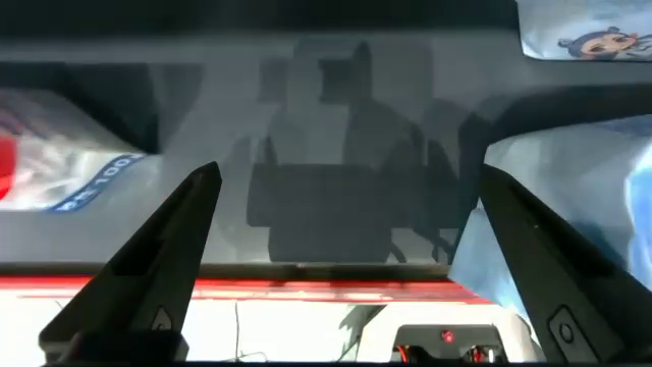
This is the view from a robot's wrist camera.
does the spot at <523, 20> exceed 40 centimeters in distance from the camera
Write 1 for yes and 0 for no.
0
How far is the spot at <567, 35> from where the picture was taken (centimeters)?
16.6 centimeters
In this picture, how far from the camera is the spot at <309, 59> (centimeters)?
19.4 centimeters
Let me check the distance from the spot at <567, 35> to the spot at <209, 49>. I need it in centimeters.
19.1 centimeters
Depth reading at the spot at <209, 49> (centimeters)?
19.5 centimeters
